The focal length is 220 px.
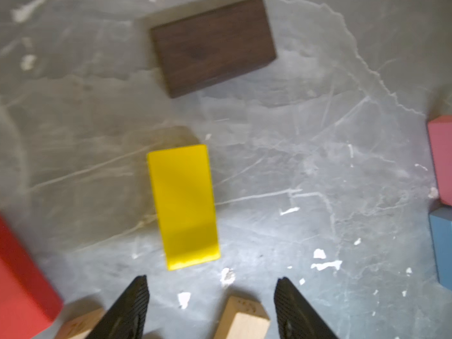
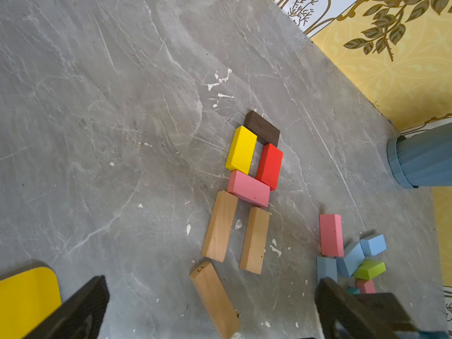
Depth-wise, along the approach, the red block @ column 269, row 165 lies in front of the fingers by 22.0 cm.
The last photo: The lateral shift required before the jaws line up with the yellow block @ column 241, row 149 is 4.6 cm to the right.
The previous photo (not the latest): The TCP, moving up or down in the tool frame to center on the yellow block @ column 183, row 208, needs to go 2.0 cm up.
